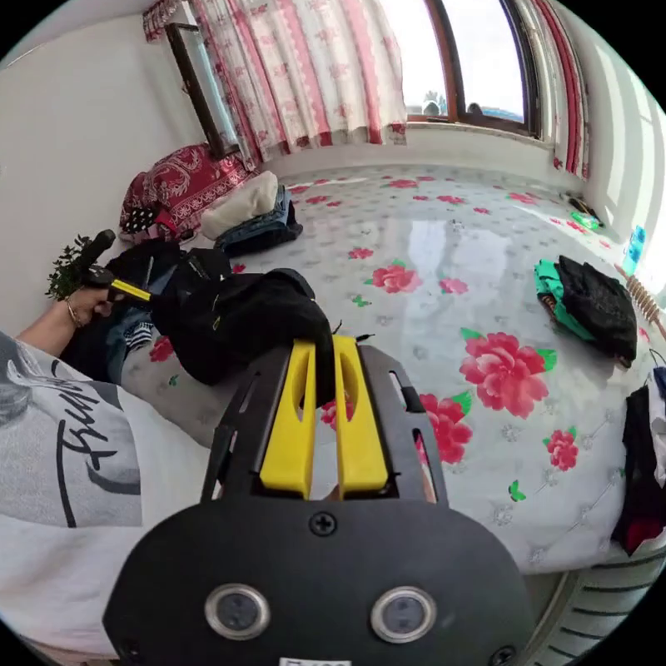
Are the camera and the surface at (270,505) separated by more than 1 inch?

yes

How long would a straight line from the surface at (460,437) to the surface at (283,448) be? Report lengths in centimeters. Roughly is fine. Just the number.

35

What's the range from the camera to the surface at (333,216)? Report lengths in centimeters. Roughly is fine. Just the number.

95

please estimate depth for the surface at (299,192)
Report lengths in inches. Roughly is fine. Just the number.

53

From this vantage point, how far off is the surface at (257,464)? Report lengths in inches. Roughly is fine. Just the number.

2

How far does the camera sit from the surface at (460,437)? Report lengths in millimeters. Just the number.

312

